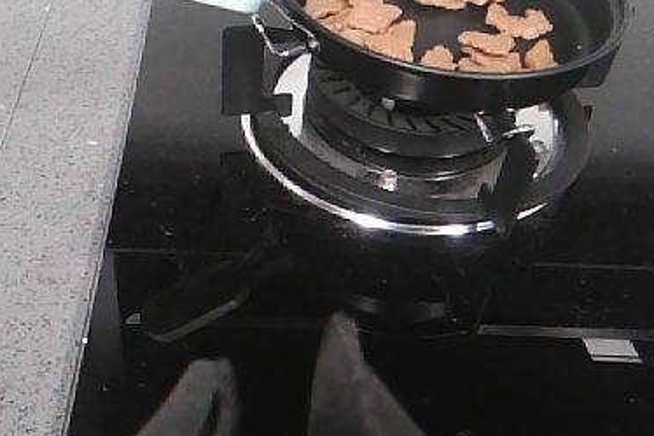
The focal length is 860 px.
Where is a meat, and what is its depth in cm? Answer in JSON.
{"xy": [530, 27], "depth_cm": 41.8}
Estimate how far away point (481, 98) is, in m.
0.35
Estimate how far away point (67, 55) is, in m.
0.49
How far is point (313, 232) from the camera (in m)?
0.40
